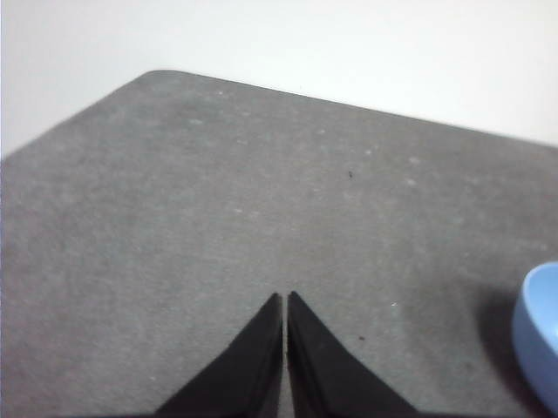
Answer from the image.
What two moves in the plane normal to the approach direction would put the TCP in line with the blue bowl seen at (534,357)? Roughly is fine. right 144 millimetres; down 91 millimetres
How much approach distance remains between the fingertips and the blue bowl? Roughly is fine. 82 millimetres
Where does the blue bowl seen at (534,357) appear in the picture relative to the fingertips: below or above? below
